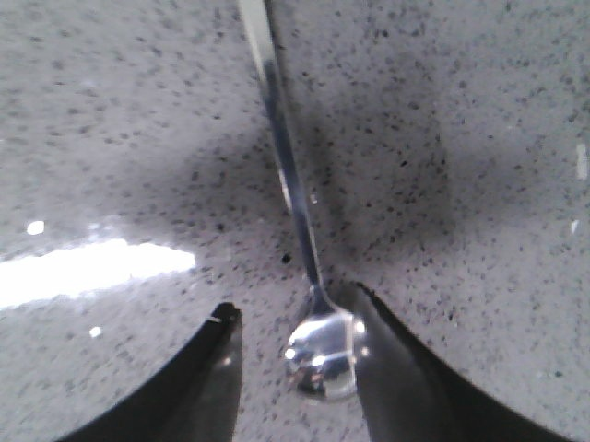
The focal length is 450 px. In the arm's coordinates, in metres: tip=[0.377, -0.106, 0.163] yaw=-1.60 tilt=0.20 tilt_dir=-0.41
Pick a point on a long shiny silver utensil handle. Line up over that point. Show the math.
Long shiny silver utensil handle: pixel (298, 195)
Where the gripper would land: (291, 269)
Error right in the picture: about 0.003 m
Error up in the picture: about 0.028 m
Picture right, in the arm's axes = (cos(yaw), sin(yaw)) = (cos(-1.60), sin(-1.60)) = (-0.029, -1.000)
Picture up, in the arm's axes = (-sin(yaw), cos(yaw)) = (1.000, -0.029)
Move = error right * picture right + error up * picture up = 0.003 * (-0.029, -1.000) + 0.028 * (1.000, -0.029) = (0.028, -0.004) m
Target = tip + move = (0.377, -0.106) + (0.028, -0.004) = (0.405, -0.110) m
Distance to move = sqrt(0.028^2 + (-0.004)^2) = 0.028 m
Lined up before the move (within 0.02 m)? 0.028 >= 0.02, so no
